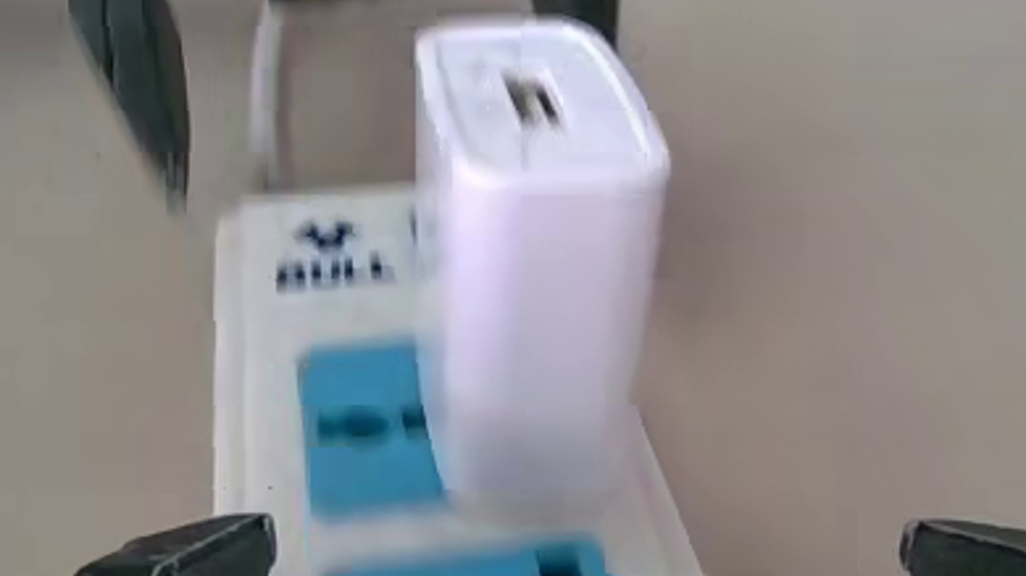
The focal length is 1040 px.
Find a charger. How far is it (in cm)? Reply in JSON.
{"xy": [535, 264], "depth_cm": 11.3}
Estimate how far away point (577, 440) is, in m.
0.134
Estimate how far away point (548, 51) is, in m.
0.131
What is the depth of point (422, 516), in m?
0.137
